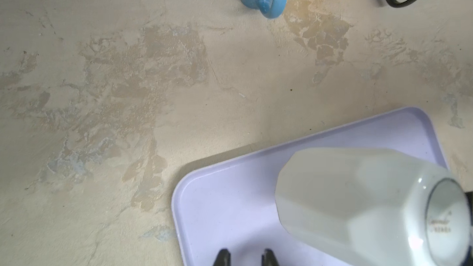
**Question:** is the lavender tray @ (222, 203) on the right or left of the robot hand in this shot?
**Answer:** Left

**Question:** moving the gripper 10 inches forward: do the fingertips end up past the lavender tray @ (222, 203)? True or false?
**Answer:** True

